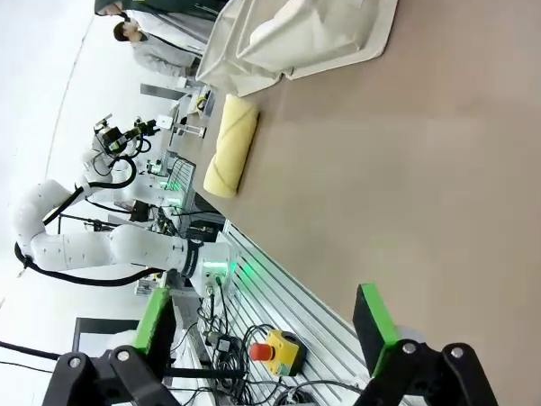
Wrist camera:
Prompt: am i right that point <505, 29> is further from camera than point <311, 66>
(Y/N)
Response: N

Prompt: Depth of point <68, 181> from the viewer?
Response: 183.4 in

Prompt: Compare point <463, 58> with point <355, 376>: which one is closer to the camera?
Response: point <463, 58>

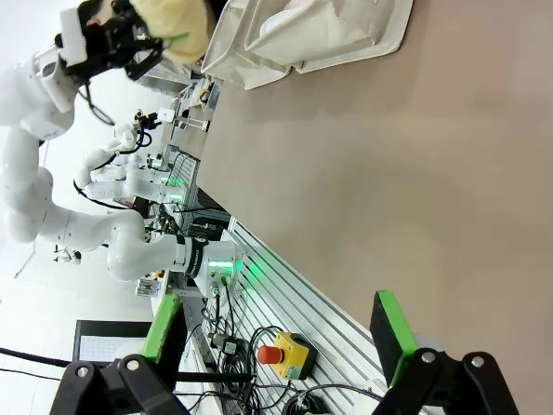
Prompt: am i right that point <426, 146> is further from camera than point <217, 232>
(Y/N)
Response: N

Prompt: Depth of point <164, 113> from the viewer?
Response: 80.6 in

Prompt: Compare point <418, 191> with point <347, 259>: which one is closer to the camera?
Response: point <418, 191>

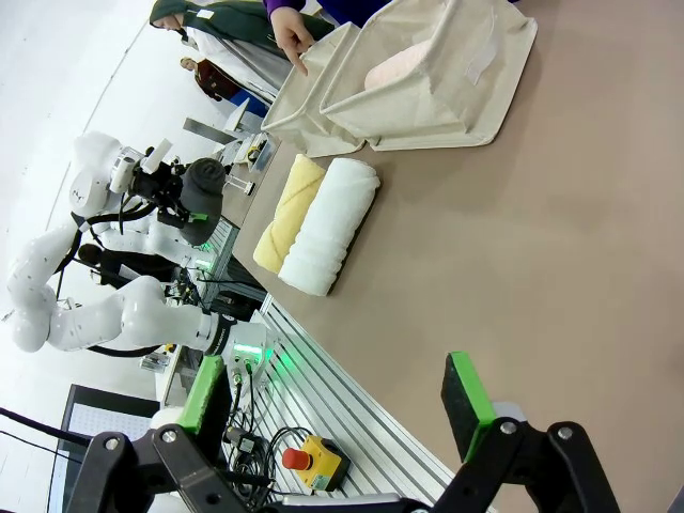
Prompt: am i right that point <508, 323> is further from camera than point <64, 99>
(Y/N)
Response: N

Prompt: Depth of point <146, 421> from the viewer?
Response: 44.3 in

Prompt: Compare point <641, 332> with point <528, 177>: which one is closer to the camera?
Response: point <641, 332>

